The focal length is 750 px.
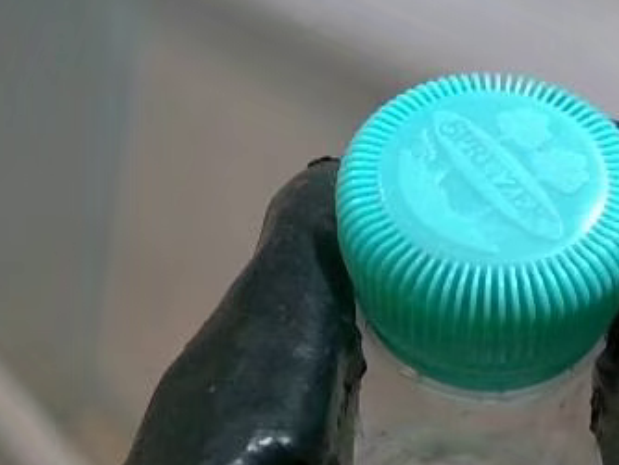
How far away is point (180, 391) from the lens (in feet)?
0.22

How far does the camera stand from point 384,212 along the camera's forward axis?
0.242 ft

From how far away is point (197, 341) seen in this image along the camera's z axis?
7.0 cm

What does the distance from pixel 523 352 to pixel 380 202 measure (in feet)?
0.07

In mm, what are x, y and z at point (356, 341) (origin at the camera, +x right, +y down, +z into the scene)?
(5, 10, 73)

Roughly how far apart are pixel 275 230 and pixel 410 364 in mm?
20

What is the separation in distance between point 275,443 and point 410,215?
0.03 metres

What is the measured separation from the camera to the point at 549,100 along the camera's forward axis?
81mm

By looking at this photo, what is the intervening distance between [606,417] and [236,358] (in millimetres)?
40

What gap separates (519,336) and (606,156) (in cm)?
2.1

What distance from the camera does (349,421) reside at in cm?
7.2

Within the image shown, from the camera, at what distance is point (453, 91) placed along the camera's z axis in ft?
0.27

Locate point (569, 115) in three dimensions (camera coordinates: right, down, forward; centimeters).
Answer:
(2.8, -1.3, 7.8)

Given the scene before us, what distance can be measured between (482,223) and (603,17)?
138 millimetres

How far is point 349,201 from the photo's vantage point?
0.08 metres

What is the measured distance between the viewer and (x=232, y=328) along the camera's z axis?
68 mm

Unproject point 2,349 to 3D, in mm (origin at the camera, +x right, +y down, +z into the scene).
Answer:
(-139, 52, 369)

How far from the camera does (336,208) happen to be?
0.256 ft
